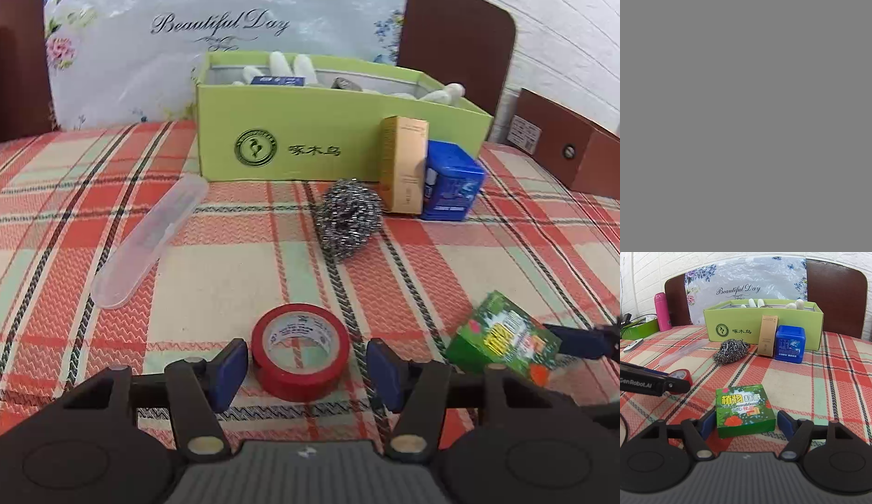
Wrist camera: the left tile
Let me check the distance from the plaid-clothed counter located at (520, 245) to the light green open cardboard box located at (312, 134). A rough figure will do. 0.22 m
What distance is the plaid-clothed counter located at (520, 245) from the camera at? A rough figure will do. 0.29 m
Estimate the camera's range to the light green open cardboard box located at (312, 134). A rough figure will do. 0.28 m
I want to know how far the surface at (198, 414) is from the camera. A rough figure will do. 0.07 m
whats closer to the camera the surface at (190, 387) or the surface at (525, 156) the surface at (190, 387)
